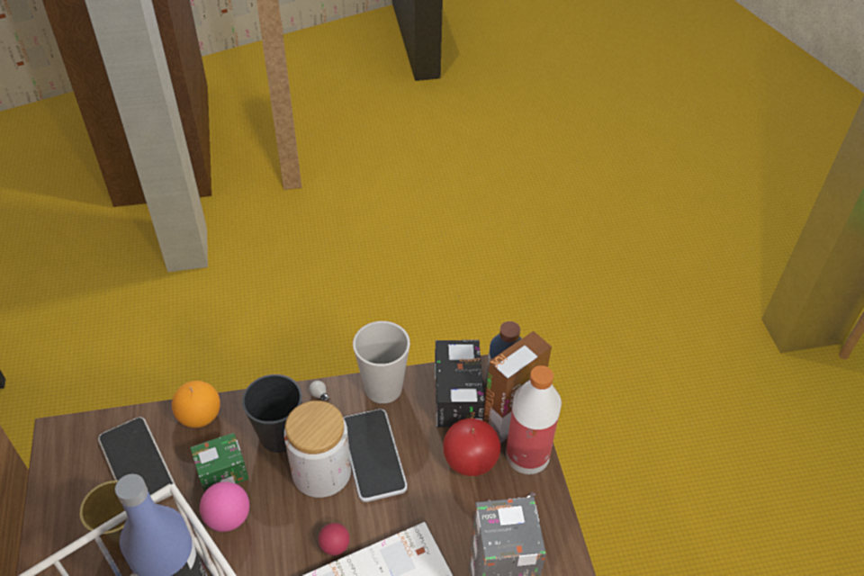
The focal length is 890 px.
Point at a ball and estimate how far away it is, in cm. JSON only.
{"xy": [334, 539], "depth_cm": 119.8}
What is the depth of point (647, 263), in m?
2.89
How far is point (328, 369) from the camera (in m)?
2.59
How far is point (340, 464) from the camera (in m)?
1.24
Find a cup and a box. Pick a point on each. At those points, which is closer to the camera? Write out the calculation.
Cup: at (382, 351), depth ≈ 139.2 cm
Box: at (220, 462), depth ≈ 125.9 cm
Comparison: 125.9 < 139.2
Answer: box
